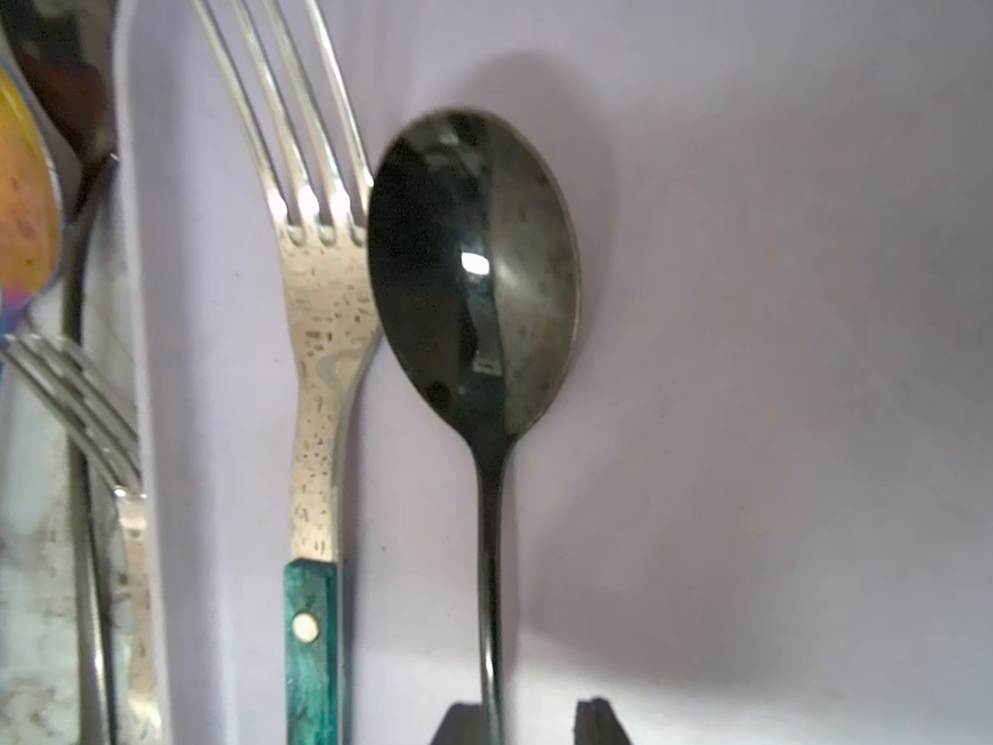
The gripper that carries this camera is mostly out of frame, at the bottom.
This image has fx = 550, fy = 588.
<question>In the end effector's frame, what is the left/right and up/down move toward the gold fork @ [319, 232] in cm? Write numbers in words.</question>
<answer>left five centimetres and up seven centimetres</answer>
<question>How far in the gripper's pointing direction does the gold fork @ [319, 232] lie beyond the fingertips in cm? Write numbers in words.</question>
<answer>six centimetres</answer>
